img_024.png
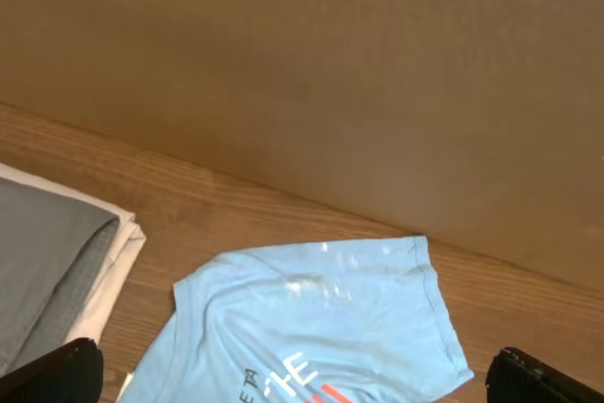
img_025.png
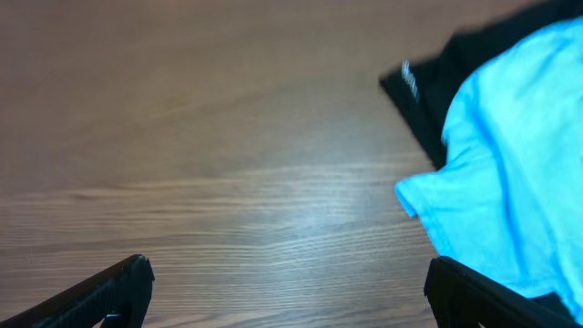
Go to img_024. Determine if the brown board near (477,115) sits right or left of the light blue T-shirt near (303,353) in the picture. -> right
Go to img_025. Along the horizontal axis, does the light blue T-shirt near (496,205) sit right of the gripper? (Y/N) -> Y
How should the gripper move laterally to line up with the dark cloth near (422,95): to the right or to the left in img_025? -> right
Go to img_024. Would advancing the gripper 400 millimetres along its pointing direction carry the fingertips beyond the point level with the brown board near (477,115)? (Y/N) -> Y
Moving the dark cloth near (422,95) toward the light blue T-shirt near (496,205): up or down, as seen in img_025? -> down
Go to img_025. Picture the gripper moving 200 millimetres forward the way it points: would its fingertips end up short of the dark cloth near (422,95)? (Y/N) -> Y
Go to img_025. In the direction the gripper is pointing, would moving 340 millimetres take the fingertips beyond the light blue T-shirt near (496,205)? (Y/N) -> Y
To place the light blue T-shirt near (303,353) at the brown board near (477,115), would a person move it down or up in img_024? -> up
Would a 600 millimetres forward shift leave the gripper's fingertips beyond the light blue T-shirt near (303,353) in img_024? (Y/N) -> Y
